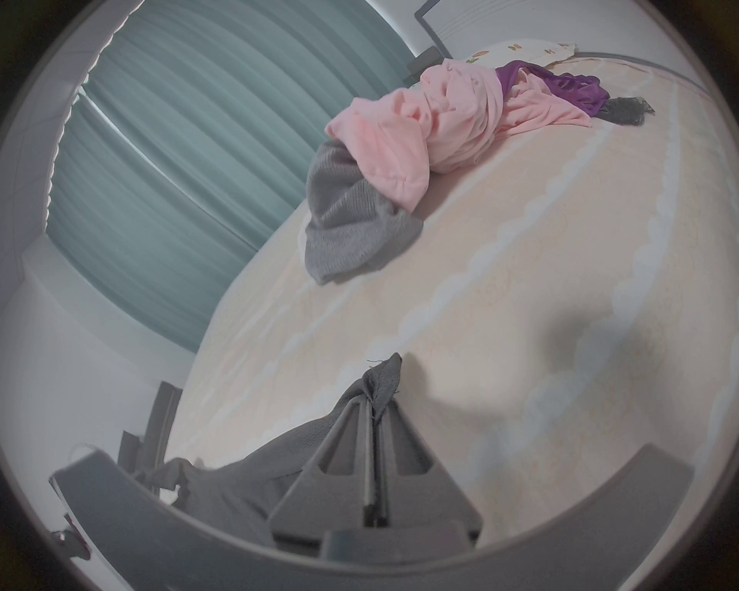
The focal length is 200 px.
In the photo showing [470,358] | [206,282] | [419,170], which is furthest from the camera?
[206,282]

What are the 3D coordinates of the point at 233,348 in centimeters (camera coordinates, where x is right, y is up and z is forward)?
(-27.4, -10.5, 34.6)

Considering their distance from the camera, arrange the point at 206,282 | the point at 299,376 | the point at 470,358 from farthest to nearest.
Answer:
the point at 206,282, the point at 299,376, the point at 470,358

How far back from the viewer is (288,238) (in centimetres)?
55.1

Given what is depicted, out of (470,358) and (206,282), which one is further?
(206,282)

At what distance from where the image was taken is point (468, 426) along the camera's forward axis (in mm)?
71

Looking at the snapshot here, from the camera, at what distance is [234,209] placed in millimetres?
1132

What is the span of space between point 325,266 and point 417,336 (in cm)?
11.9

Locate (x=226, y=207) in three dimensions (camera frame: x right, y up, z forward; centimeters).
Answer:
(-97.4, 60.0, 110.5)

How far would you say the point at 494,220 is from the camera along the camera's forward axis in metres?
0.121

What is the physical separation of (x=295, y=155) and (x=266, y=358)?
1304 mm

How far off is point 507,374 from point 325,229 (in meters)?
0.191

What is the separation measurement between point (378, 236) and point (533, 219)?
114mm

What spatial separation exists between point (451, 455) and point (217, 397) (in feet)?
1.259

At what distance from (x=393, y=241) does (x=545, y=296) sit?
4.46 inches

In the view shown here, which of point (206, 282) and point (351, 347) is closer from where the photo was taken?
point (351, 347)

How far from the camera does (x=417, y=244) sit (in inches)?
6.31

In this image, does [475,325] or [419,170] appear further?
[419,170]

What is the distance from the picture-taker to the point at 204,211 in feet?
3.512

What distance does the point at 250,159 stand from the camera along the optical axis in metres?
0.980

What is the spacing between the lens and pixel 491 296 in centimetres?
9.7

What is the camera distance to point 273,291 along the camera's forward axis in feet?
1.148

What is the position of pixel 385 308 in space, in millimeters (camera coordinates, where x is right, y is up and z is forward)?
(11, -9, 144)
